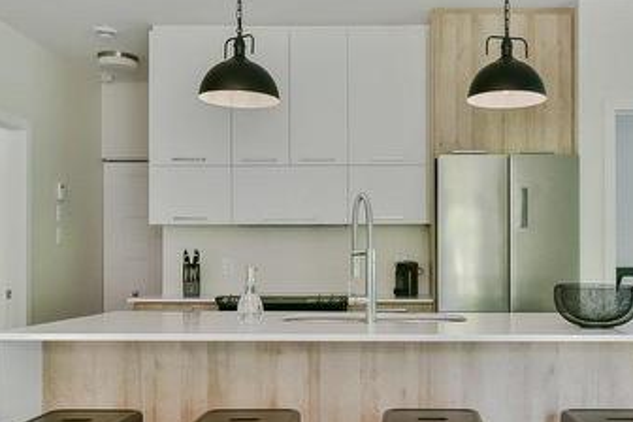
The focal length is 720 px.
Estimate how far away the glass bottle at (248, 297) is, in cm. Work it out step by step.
Endpoints: (247, 267), (257, 321)
Real span ≈ 18.9 cm
Apparent span = sqrt((257 - 247)^2 + (321 - 267)^2) = 55 px
Distance from the camera = focal length * real span / apparent span = 720 * 18.9 / 55 = 247.4 cm
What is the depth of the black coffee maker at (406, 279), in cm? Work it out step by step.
Endpoints: (406, 260), (406, 298)
Real span ≈ 24.4 cm
Apparent span = 298 - 260 = 38 px
Distance from the camera = focal length * real span / apparent span = 720 * 24.4 / 38 = 462.3 cm
